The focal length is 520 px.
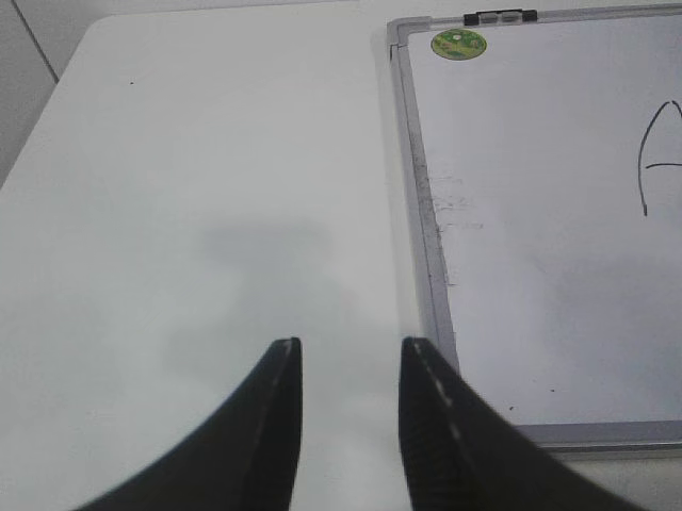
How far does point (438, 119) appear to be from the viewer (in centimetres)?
47.1

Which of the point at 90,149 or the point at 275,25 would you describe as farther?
the point at 275,25

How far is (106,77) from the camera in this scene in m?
0.544

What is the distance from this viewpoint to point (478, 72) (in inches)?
20.13

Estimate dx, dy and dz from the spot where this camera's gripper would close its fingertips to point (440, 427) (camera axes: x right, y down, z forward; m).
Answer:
(0.013, -0.006, -0.038)

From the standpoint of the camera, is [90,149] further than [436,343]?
Yes

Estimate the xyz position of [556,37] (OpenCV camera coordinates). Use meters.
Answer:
(0.220, -0.204, 0.539)

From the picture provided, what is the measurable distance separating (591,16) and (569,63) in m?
0.090

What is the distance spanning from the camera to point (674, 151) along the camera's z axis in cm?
42.8

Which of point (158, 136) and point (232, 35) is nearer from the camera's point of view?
point (158, 136)

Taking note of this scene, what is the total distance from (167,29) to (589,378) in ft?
1.803

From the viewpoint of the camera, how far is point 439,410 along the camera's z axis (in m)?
0.086

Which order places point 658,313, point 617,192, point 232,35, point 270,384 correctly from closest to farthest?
point 270,384, point 658,313, point 617,192, point 232,35

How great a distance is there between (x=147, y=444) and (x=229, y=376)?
5.8 cm

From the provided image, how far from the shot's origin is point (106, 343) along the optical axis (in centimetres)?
34.5

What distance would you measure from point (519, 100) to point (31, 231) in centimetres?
42.7

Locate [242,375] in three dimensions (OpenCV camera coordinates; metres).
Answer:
(-0.061, 0.086, 0.327)

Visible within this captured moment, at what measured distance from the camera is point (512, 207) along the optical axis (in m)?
0.401

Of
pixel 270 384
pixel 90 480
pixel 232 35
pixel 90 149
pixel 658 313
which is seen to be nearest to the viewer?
pixel 270 384

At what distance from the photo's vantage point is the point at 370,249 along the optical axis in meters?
0.384

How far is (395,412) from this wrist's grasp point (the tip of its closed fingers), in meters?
0.200

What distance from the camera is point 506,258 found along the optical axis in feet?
1.219

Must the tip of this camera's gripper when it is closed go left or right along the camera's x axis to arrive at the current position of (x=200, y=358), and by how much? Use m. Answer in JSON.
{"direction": "left", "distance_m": 0.092}

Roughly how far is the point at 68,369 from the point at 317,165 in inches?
9.35

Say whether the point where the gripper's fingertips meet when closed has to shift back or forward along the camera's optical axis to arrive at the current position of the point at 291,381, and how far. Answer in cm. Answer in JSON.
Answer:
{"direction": "back", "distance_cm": 2.0}

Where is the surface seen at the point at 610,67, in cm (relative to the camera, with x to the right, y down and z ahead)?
(25.6, -16.2, 50.4)

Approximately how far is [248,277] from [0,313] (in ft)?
0.559
